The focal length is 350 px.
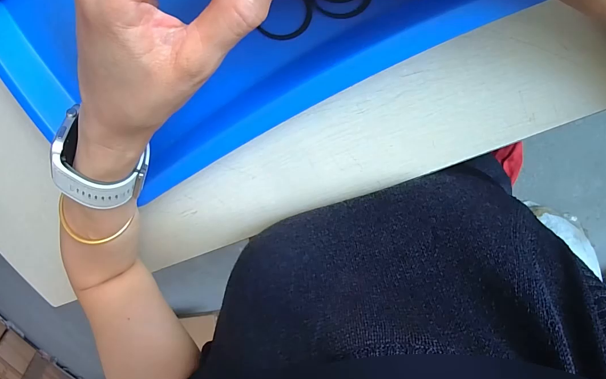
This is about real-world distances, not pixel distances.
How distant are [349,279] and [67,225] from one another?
0.675ft

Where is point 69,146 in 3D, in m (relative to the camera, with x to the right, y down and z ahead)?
(-0.139, -0.029, 0.176)

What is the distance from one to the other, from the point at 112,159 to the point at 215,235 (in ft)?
0.528

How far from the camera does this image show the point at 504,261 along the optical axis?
0.160 metres

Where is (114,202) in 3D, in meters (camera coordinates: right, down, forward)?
(-0.116, 0.006, 0.193)

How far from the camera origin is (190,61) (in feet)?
0.413

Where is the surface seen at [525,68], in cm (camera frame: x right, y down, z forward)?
(14.2, -8.0, 18.1)

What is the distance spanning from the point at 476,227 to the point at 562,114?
111 mm

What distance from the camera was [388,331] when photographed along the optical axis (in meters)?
0.161

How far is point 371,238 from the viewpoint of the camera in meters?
0.214

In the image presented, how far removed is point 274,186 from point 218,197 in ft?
0.167

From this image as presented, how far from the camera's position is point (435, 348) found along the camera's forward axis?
0.147 meters

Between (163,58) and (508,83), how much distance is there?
19.9 cm

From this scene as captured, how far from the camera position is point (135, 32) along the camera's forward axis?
11.0cm

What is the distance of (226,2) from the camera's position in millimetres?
115

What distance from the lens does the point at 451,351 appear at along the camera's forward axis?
0.472ft

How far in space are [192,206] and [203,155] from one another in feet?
0.298

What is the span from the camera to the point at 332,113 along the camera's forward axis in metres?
0.229
